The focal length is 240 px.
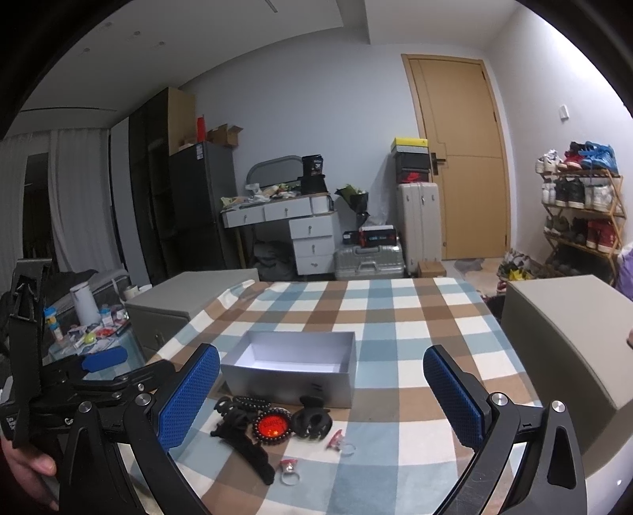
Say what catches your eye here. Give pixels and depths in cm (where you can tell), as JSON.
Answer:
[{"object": "red round brooch", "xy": [271, 426], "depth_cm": 25.5}, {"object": "open grey box", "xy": [293, 370]}, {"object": "cluttered side table", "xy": [91, 337]}, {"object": "door", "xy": [463, 159], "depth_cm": 181.8}, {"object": "black coil hair tie", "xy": [251, 402]}, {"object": "checked tablecloth", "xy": [396, 317], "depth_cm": 49.5}]

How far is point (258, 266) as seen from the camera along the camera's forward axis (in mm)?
2153

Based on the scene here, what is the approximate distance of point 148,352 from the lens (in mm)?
707

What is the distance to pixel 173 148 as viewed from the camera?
1.91 m

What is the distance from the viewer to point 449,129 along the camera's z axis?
1.75m

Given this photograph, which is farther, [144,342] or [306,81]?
[306,81]

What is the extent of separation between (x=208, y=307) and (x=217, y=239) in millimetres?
1609

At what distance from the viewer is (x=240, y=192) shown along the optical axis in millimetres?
2341

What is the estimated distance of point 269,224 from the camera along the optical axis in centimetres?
232.5

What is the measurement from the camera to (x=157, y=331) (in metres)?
0.62

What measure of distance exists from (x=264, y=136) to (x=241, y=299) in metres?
2.06

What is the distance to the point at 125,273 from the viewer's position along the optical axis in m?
1.41

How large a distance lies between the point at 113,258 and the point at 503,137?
15.539 ft

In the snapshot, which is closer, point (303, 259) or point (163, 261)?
point (303, 259)

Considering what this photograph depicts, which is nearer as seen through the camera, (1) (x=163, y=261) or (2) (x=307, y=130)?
(2) (x=307, y=130)

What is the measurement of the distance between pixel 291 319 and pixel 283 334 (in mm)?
177

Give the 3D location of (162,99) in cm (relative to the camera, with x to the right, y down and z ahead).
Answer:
(-174.9, -190.9, 169.4)

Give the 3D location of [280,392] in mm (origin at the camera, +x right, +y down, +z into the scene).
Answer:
(-57, 155, 294)
